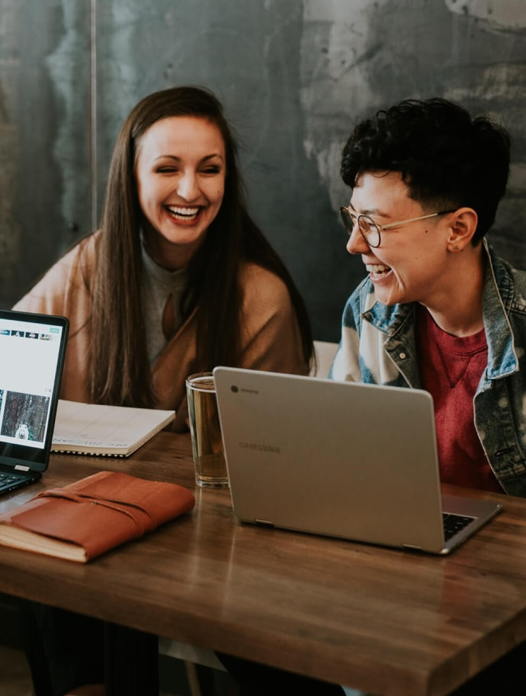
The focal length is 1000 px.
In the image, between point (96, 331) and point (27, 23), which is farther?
point (27, 23)

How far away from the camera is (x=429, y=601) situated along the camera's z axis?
1.14 m

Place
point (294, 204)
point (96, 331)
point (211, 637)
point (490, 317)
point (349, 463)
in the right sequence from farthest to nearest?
point (294, 204)
point (96, 331)
point (490, 317)
point (349, 463)
point (211, 637)

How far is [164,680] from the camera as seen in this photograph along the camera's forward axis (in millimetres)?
2414

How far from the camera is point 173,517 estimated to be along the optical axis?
1376 millimetres

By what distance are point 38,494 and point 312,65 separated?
1.57 metres

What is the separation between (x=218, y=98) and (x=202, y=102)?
461 mm

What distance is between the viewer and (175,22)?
9.12ft

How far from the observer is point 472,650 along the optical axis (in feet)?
3.39

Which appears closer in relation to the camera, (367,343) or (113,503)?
(113,503)

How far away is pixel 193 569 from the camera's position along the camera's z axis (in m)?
1.23

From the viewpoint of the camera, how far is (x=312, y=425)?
4.21 feet

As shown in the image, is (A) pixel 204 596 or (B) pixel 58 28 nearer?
(A) pixel 204 596

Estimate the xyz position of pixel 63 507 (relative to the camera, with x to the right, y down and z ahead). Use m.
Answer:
(-0.27, 0.21, 1.35)

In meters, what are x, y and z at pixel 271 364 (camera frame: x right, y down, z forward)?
(0.02, 0.04, 2.30)

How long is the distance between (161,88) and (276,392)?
175cm

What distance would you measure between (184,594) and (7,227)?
2.23 meters

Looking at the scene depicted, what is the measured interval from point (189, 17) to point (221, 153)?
2.16ft

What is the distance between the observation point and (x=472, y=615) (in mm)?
1103

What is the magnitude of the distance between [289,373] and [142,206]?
518 mm

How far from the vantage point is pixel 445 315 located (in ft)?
5.98

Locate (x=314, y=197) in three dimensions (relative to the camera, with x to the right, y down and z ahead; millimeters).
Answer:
(137, -401, 2654)

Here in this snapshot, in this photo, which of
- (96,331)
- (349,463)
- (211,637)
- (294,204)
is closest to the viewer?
(211,637)
